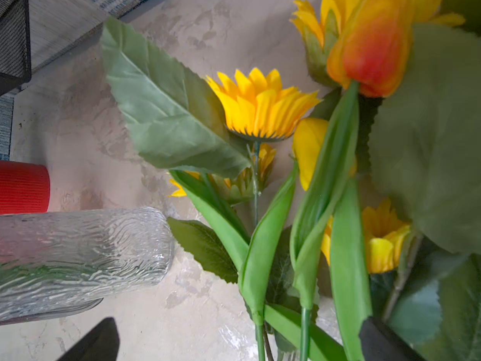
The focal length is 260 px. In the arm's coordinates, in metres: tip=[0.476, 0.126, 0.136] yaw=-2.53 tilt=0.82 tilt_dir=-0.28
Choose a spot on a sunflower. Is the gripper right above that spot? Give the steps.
Sunflower: pixel (262, 103)
Going straight down, the gripper lands at: (305, 297)
Offset right in the image ≈ -0.010 m
Offset up in the image ≈ 0.100 m
Image right, in the arm's axes = (cos(yaw), sin(yaw)) = (cos(-2.53), sin(-2.53)) = (-0.819, -0.574)
Image up, in the arm's axes = (-sin(yaw), cos(yaw)) = (0.574, -0.819)
Move = offset right · image right + offset up · image up = -0.010 · (-0.819, -0.574) + 0.100 · (0.574, -0.819) = (0.066, -0.076) m
Goal = tip + move = (0.476, 0.126) + (0.066, -0.076) = (0.542, 0.050) m
Distance to move = √(0.066² + (-0.076)²) = 0.101 m
Lined up (within 0.02 m)? 0.101 ≥ 0.02, so no
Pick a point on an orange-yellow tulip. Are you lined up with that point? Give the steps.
Orange-yellow tulip: pixel (373, 36)
Going straight down, the gripper lands at: (305, 297)
Offset right in the image ≈ 0.047 m
Offset up in the image ≈ 0.110 m
Image right, in the arm's axes = (cos(yaw), sin(yaw)) = (cos(-2.53), sin(-2.53)) = (-0.819, -0.574)
Image up, in the arm's axes = (-sin(yaw), cos(yaw)) = (0.574, -0.819)
Move = offset right · image right + offset up · image up = 0.047 · (-0.819, -0.574) + 0.110 · (0.574, -0.819) = (0.025, -0.117) m
Goal = tip + move = (0.476, 0.126) + (0.025, -0.117) = (0.501, 0.009) m
Distance to move = √(0.025² + (-0.117)²) = 0.120 m
Lined up (within 0.02 m)? 0.120 ≥ 0.02, so no
